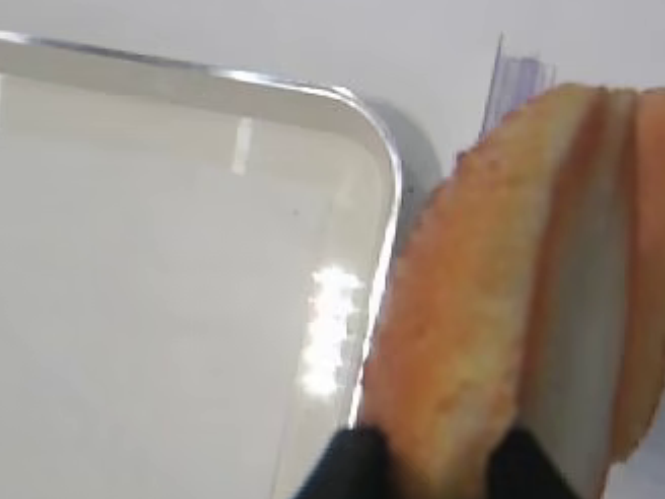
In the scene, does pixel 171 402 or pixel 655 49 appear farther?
pixel 171 402

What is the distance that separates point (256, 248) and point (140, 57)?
0.067 metres

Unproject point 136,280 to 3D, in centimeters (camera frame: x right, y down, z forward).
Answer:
(-6.3, 1.0, 33.2)

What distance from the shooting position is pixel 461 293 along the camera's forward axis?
120 mm

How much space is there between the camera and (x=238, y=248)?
0.323 meters

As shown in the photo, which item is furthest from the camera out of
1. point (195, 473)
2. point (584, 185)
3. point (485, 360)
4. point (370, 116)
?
point (195, 473)

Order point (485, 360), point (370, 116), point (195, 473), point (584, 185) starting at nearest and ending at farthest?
point (485, 360), point (584, 185), point (370, 116), point (195, 473)

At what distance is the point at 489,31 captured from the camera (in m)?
0.308

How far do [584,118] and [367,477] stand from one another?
0.208 feet

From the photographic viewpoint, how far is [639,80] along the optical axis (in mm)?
294

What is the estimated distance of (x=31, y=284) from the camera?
342 millimetres

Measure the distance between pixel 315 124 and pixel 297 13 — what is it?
39mm

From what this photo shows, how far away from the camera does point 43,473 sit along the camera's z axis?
0.337 m

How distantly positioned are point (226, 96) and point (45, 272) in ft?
0.284

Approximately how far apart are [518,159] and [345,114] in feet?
0.574

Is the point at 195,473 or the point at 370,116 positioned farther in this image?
the point at 195,473

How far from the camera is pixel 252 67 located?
1.080 feet

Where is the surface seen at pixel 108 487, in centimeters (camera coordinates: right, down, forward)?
(-7.3, 7.8, 33.0)

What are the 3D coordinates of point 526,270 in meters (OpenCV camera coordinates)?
(0.024, 0.003, 0.120)

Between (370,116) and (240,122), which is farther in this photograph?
(240,122)

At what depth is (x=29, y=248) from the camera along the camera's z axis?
0.343 metres

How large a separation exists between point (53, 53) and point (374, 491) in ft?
0.835

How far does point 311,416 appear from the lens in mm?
314
